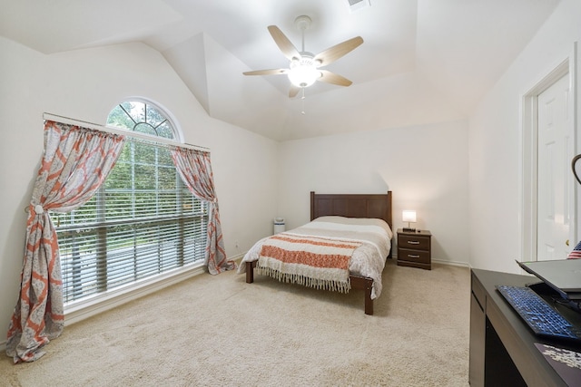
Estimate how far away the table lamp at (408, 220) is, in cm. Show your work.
Opposite edges: (409, 210), (409, 231)
True size ≈ 37.5 cm
Apparent size = 231 − 210 = 21 px
Focal length ≈ 220 px
Distance from the camera = focal length × true size ÷ apparent size = 220 × 37.5 ÷ 21 = 392.9 cm
